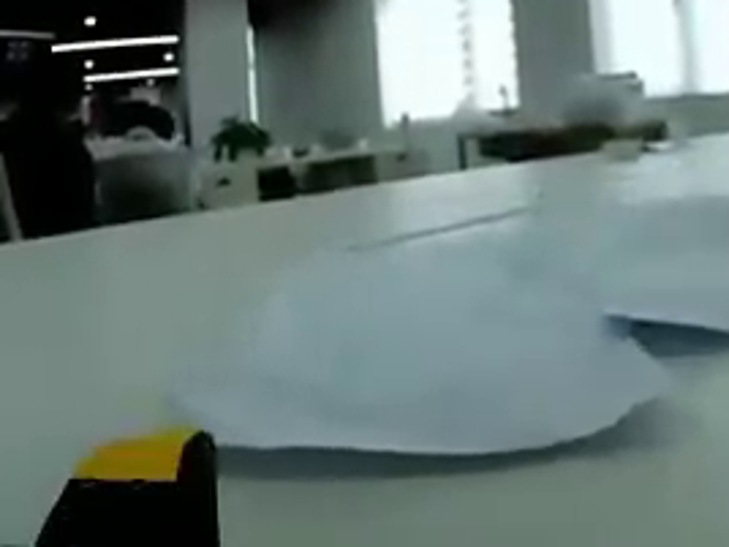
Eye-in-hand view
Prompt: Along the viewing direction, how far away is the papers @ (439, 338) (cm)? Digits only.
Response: 29.8

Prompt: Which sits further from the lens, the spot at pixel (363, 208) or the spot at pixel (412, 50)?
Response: spot at pixel (412, 50)

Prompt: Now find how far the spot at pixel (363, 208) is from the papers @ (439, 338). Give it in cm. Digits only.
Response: 58.2

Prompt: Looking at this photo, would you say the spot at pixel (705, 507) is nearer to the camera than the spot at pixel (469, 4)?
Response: Yes

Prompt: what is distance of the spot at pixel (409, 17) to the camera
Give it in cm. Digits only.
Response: 434.6

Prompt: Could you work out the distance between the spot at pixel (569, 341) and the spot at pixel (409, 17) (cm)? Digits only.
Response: 459.7

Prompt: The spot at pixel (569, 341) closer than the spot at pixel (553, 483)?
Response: No

